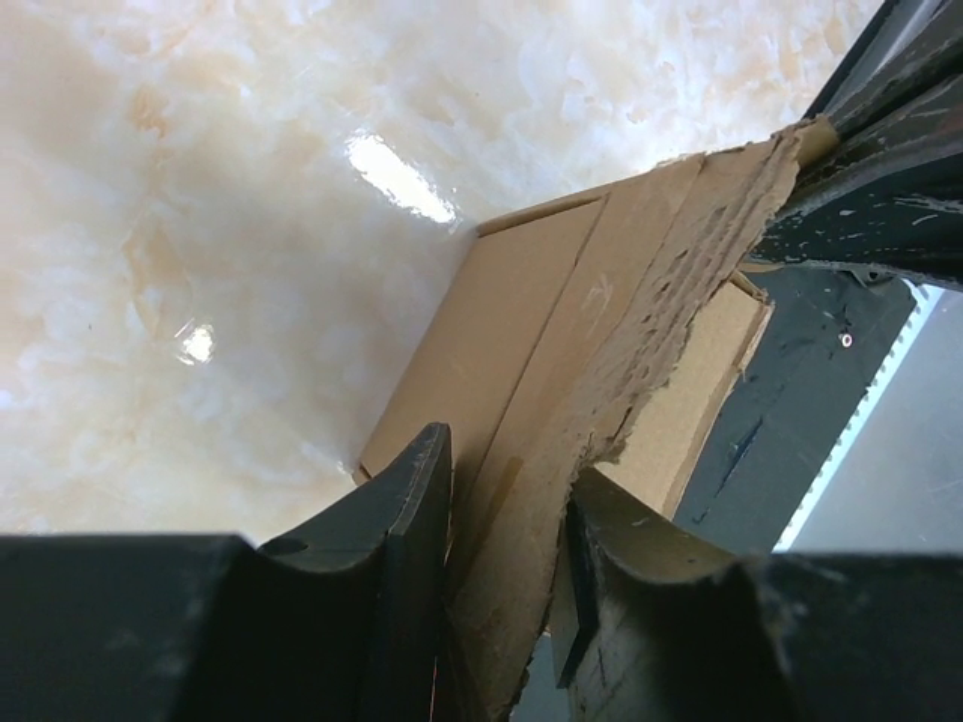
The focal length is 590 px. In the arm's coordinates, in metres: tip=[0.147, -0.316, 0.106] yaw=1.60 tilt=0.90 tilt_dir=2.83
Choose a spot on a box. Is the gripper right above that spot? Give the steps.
Box: pixel (560, 331)
Where the gripper would land: (430, 412)
Gap right in the picture ≈ 0.008 m
Gap up in the picture ≈ 0.027 m
Picture right, in the arm's axes = (cos(yaw), sin(yaw)) = (cos(1.60), sin(1.60)) = (-0.029, 1.000)
Picture up, in the arm's axes = (-sin(yaw), cos(yaw)) = (-1.000, -0.029)
Move = gap right × picture right + gap up × picture up = 0.008 × (-0.029, 1.000) + 0.027 × (-1.000, -0.029) = (-0.027, 0.007) m
New position = tip + move = (0.147, -0.316) + (-0.027, 0.007) = (0.120, -0.309) m
Length of the move = √((-0.027)² + 0.007²) = 0.028 m
Lined up (within 0.02 m)? 0.028 ≥ 0.02, so no
